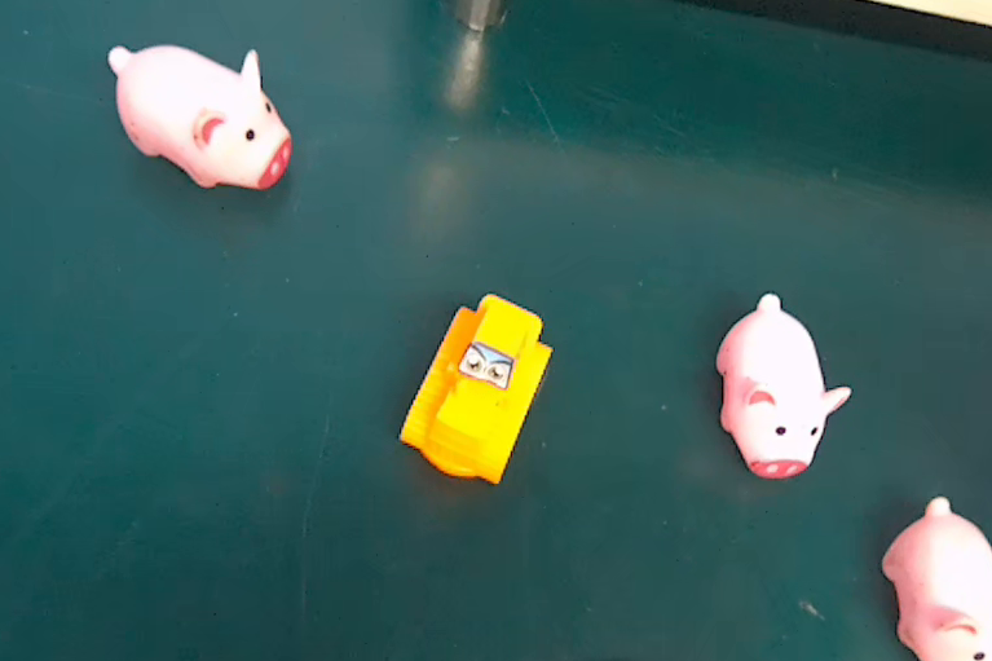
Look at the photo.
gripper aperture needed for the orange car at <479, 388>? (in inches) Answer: approx. 1.1 in
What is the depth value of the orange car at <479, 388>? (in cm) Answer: approx. 22.4 cm
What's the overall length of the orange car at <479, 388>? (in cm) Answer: approx. 4.6 cm
